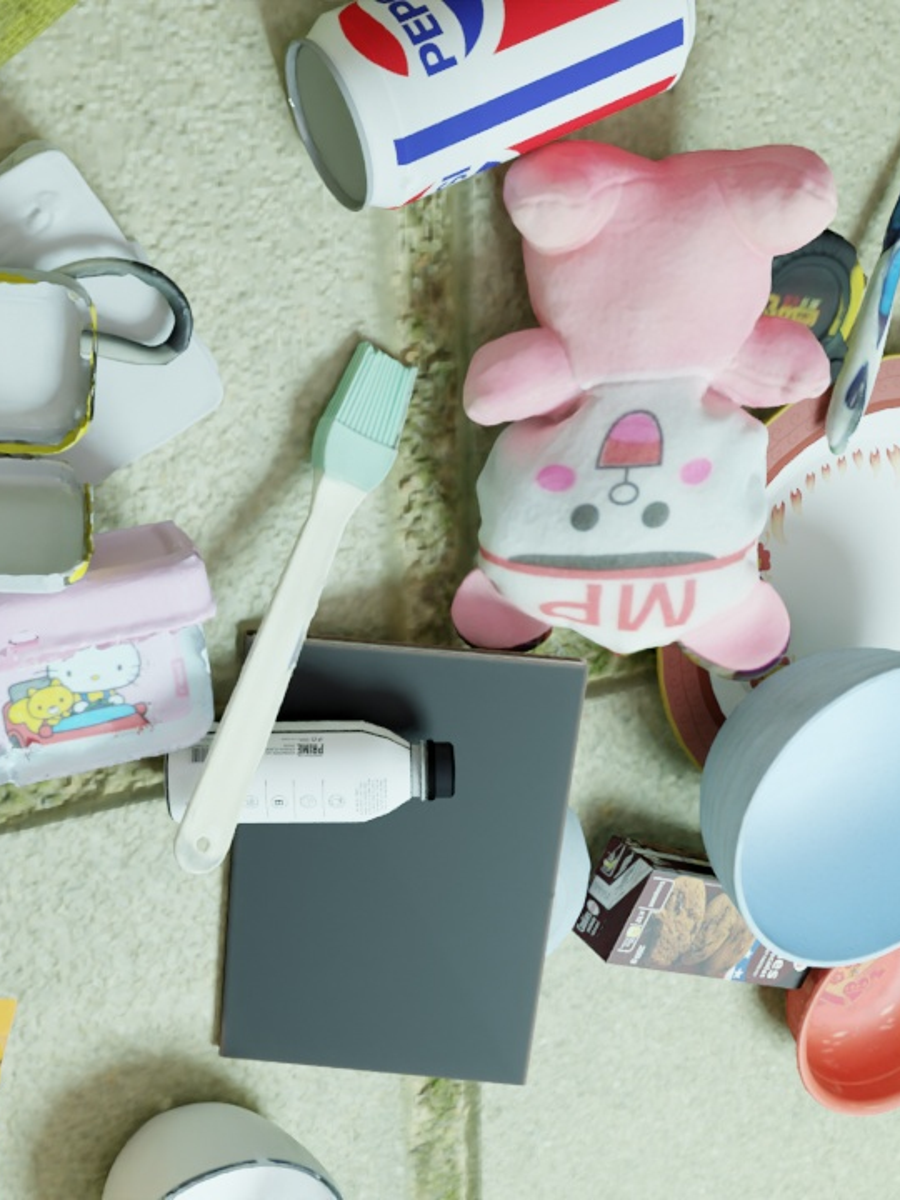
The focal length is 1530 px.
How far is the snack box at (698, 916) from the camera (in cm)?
75.3
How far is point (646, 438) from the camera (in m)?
0.57
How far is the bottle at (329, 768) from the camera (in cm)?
62.0
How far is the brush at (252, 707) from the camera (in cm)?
59.7
